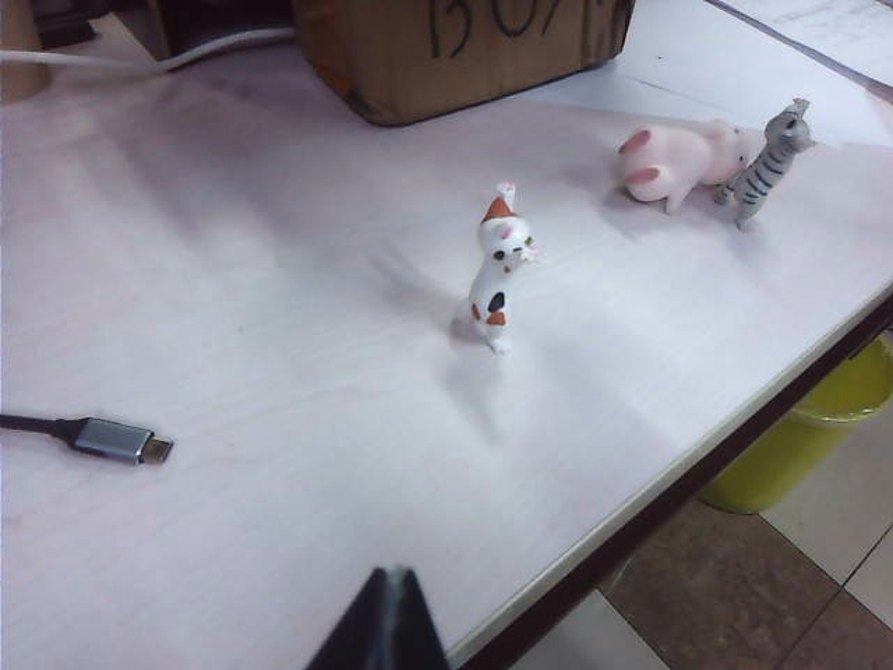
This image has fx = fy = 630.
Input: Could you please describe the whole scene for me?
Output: A pale tabletop holds a few small animal figurines, including a white cat with orange and black patches, a grey striped cat and a pink pig. A cardboard box with dark handwriting stands at the back, and a cable with a metal connector lies on the left. Beyond the table's edge, a yellow-green bin sits on a tiled floor.
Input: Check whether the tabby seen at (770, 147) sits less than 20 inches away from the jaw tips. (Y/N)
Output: Y
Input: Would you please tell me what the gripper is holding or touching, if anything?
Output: The gripper doesn't appear to be holding or touching anything.
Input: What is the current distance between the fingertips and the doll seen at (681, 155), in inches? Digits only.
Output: 10.4
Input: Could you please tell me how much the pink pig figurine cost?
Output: I'm sorry, but the photo can't tell me what the pig figurine cost.
